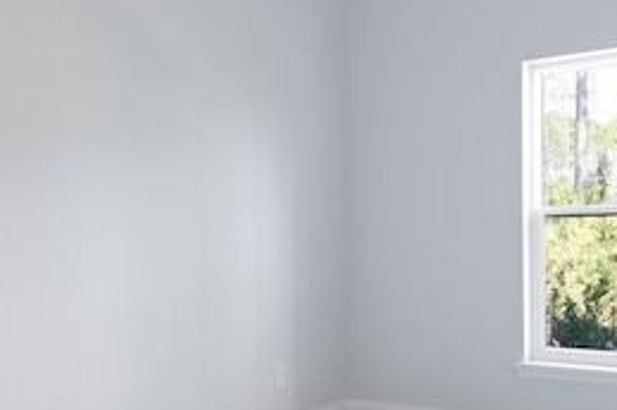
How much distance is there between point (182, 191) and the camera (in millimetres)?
3559

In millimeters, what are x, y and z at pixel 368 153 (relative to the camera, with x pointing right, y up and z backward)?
(363, 295, -4516)

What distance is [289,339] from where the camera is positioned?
4121 millimetres

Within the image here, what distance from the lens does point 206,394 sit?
3.60 metres

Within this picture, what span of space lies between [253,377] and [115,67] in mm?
1627

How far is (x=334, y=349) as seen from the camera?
4429 mm

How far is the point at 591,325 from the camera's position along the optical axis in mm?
3753

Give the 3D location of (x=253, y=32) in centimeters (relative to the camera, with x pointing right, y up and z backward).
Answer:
(-26, 87, -401)

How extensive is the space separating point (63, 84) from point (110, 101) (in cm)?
23

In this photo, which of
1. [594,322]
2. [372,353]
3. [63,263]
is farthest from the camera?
[372,353]

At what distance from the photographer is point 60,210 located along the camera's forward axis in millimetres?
3044

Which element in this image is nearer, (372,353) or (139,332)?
(139,332)

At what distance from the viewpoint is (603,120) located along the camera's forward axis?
3769 millimetres

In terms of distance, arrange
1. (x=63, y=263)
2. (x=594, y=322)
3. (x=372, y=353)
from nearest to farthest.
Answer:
1. (x=63, y=263)
2. (x=594, y=322)
3. (x=372, y=353)

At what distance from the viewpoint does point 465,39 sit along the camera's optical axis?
4.15 m

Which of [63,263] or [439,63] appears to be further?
[439,63]

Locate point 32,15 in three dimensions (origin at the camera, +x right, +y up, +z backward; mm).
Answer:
(-1008, 692, -3005)

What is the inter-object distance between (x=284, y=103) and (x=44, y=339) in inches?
72.3

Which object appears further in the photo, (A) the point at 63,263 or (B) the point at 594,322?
(B) the point at 594,322

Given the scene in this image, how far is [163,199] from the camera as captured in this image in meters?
3.47

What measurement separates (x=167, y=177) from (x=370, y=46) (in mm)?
1653

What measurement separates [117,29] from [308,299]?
1.75 metres

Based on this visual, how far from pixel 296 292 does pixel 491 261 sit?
107cm
